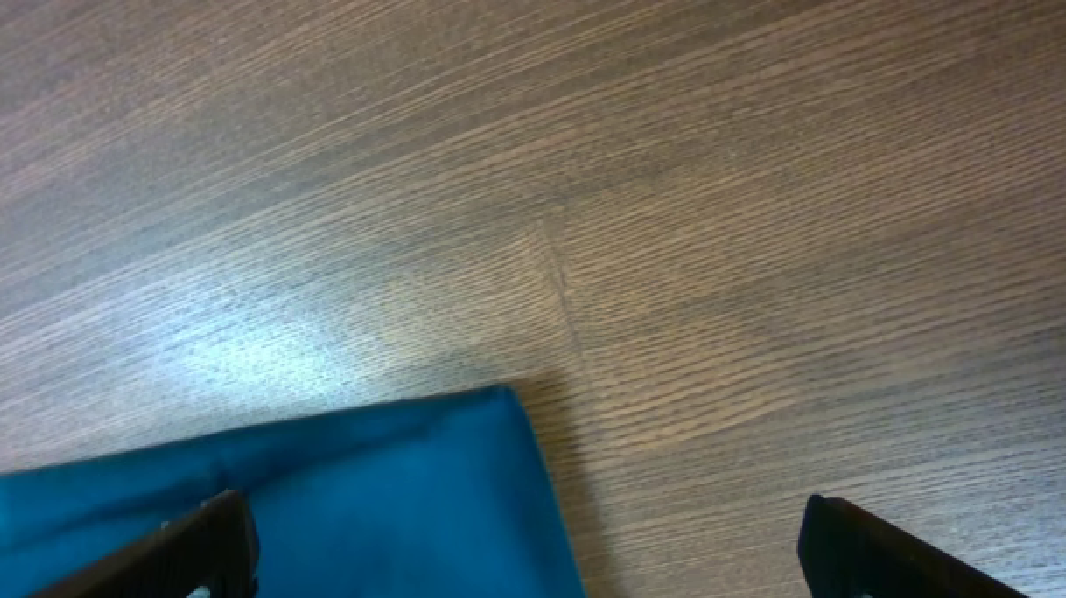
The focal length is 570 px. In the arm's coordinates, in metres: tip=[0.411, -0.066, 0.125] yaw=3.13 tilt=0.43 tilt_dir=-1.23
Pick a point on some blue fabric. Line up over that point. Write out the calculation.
Blue fabric: pixel (412, 534)
Spot straight below the gripper: (595, 391)
Offset right in the image ~ -0.071 m
Offset up in the image ~ -0.059 m
Image right, in the arm's axes = (cos(yaw), sin(yaw)) = (cos(3.13), sin(3.13)) = (-1.000, 0.012)
Image up, in the arm's axes = (-sin(yaw), cos(yaw)) = (-0.012, -1.000)
Move = offset right * image right + offset up * image up = -0.071 * (-1.000, 0.012) + (-0.059) * (-0.012, -1.000) = (0.072, 0.058) m
Goal = tip + move = (0.411, -0.066) + (0.072, 0.058) = (0.483, -0.008) m
Distance to move = sqrt(0.072**2 + 0.058**2) = 0.092 m
Lined up before the move (within 0.02 m)? 0.092 >= 0.02, so no
